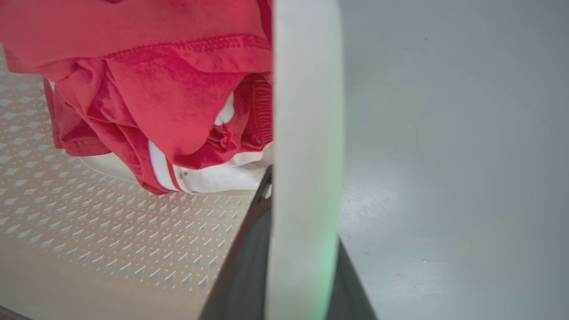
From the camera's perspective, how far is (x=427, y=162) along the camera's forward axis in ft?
0.71

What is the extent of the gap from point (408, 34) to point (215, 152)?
183 millimetres

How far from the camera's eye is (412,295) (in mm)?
268

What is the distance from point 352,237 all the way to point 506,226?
16.4 cm

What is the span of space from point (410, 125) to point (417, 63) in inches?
2.12

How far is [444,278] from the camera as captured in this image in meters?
0.26

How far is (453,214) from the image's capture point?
0.748 feet

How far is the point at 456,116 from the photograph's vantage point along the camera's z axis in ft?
0.64

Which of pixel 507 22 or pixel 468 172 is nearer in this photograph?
pixel 507 22

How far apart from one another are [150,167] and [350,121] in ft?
0.58

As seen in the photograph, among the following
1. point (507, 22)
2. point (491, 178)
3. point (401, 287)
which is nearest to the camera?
point (507, 22)

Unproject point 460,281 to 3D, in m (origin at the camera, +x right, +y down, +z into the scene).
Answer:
(0.213, 0.148, 0.253)

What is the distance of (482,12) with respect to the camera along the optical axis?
165 mm

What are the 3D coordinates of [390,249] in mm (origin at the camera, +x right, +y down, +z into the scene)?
(126, 108, 254)

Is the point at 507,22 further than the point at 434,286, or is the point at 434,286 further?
the point at 434,286

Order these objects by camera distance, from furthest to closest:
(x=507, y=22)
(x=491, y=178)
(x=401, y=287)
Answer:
(x=401, y=287) → (x=491, y=178) → (x=507, y=22)

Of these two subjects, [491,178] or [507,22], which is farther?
[491,178]

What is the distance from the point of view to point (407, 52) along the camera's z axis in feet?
0.61

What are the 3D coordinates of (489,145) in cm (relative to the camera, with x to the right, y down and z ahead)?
(19.5, -1.1, 20.1)

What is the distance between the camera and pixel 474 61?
0.586 feet

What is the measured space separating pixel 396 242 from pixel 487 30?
21.8cm

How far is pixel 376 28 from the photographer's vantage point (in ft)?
0.60

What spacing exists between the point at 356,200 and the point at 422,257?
10.9cm
